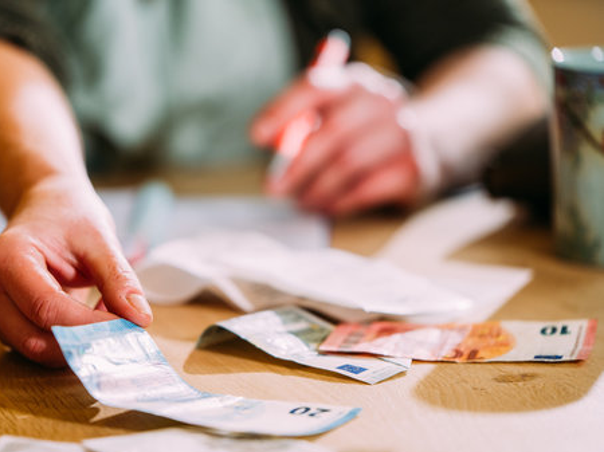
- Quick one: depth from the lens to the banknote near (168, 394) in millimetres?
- 460 millimeters.
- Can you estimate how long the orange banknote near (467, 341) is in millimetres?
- 124 millimeters.
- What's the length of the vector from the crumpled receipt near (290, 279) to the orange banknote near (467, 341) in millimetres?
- 103 millimeters.
